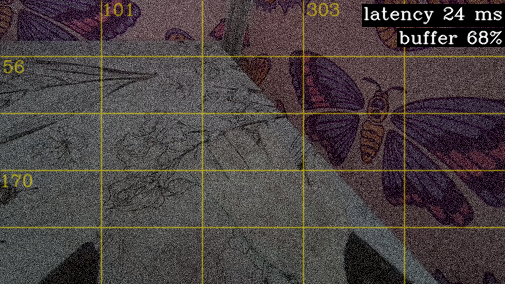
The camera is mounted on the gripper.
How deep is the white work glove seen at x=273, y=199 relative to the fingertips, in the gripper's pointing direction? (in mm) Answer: 134
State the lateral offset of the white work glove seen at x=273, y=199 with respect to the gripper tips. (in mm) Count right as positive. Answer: +52
